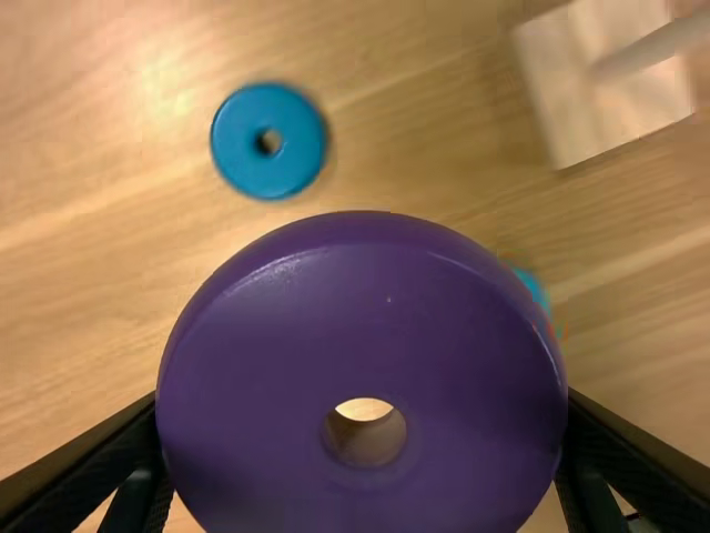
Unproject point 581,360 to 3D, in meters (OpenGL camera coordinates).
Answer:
(0.152, -0.065, -0.294)

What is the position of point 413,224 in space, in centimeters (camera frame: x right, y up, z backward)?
(0.9, 0.7, -7.4)

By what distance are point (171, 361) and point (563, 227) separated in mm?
266

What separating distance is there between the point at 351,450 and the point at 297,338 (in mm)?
28

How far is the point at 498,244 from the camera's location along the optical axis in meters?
0.279

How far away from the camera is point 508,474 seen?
7.8 cm

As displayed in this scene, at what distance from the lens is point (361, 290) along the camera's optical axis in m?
0.069

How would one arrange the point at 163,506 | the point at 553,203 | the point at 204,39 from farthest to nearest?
the point at 553,203, the point at 204,39, the point at 163,506

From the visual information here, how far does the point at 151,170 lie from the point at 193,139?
3.3 cm

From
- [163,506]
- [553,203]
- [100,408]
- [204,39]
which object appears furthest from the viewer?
[100,408]

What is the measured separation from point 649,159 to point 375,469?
283 mm

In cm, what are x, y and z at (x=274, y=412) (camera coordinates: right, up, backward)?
(-1.4, -2.5, -7.4)

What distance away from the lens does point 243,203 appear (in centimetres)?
27.3

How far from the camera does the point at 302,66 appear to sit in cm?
25.8

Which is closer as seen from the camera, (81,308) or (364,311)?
(364,311)

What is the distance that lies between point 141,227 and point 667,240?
0.340m

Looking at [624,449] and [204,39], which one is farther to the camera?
[204,39]

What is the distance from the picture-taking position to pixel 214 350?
0.071 meters

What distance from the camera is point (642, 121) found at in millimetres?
248

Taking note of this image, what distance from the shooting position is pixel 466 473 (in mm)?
78

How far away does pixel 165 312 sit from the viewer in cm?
28.4

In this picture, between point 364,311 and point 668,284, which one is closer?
point 364,311
